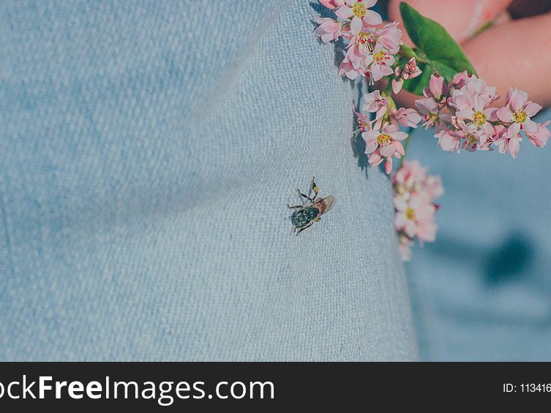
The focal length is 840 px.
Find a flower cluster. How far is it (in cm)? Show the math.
Location: (478, 115)
Edges: (416, 101), (549, 133)
Size in the image = √((549 − 416)² + (133 − 101)²) = 137 px
Actual size ≈ 2.4 cm
Distance = focal length × actual size ÷ size in the image = 840 × 2.4 ÷ 137 = 14.7 cm
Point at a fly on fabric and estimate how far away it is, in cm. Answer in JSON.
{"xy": [309, 208], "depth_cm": 15.2}
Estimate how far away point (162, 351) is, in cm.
14.3
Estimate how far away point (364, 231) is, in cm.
16.8
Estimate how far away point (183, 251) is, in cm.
14.3
